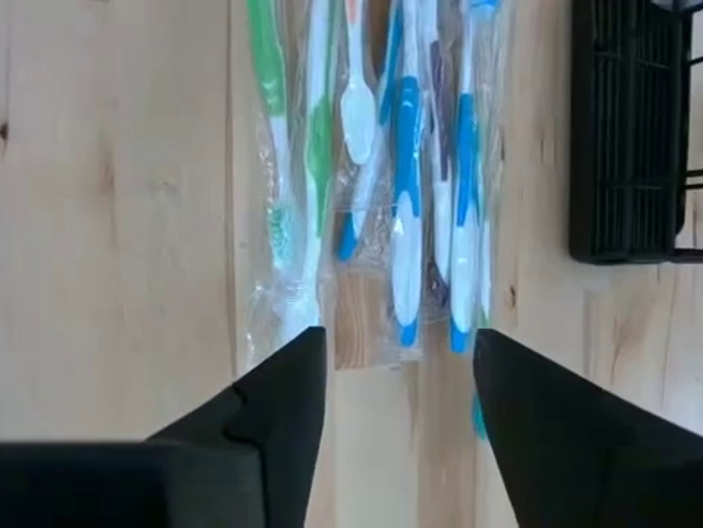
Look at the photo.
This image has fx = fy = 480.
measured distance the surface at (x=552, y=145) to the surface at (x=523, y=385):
214 millimeters
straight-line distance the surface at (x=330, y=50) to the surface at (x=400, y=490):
204 millimeters
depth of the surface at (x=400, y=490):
231 millimeters
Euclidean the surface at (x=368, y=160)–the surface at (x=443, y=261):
58 millimeters
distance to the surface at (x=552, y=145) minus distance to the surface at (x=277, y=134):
60 millimeters
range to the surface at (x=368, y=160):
205 millimeters
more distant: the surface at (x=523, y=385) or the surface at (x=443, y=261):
the surface at (x=443, y=261)
